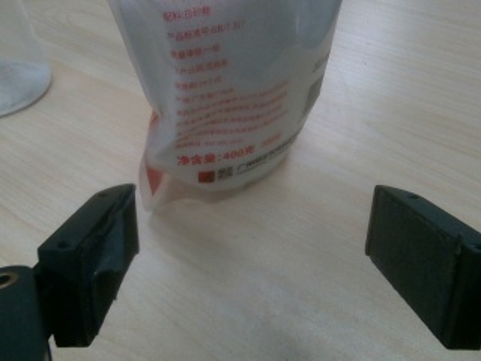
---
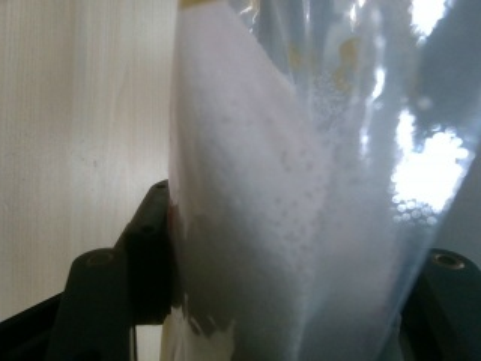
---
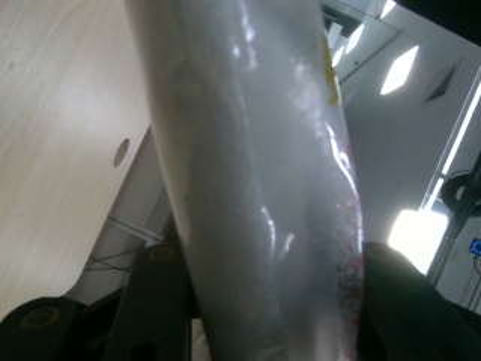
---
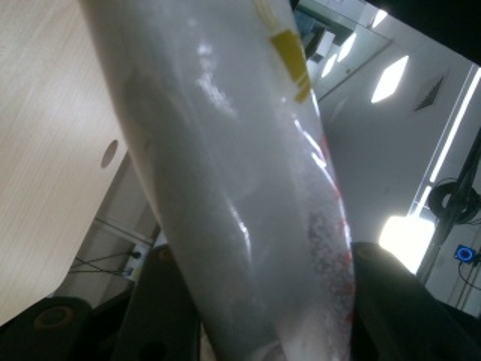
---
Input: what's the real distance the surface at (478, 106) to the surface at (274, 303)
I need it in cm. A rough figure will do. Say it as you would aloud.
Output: Three hundred fifty-seven centimetres
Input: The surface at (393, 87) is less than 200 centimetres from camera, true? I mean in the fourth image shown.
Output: No
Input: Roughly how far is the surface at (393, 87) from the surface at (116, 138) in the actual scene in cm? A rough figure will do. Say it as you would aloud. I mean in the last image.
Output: Three hundred fifty centimetres
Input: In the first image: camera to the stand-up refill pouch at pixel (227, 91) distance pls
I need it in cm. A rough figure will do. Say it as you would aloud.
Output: Twelve centimetres
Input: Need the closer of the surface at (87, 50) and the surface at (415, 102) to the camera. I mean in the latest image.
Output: The surface at (87, 50)
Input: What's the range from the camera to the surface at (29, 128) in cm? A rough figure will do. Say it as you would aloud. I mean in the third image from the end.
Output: Sixteen centimetres
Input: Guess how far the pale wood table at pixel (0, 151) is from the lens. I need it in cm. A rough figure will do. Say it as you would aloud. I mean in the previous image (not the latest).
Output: Twenty-three centimetres
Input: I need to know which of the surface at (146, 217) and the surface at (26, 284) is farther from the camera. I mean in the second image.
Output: The surface at (26, 284)
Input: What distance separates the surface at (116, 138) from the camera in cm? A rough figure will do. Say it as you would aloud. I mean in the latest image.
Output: Fifty-one centimetres
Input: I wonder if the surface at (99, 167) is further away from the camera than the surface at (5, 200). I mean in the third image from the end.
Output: Yes
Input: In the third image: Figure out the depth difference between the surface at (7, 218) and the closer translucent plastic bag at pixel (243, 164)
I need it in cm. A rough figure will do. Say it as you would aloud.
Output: Twenty-two centimetres
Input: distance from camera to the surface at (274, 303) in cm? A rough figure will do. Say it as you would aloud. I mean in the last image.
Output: Six centimetres
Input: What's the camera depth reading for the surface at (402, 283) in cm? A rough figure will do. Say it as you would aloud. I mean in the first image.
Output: Nine centimetres
